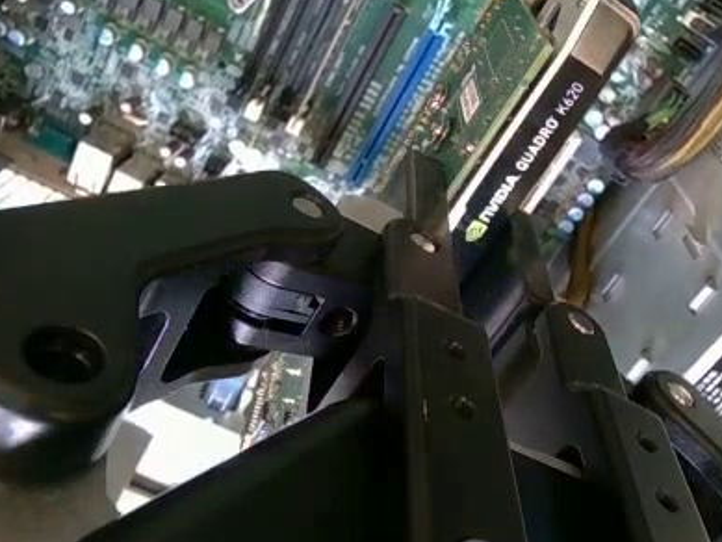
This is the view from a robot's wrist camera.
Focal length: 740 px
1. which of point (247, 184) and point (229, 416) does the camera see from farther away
point (229, 416)
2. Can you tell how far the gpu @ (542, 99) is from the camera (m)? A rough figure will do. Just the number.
0.13
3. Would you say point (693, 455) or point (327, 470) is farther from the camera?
point (693, 455)
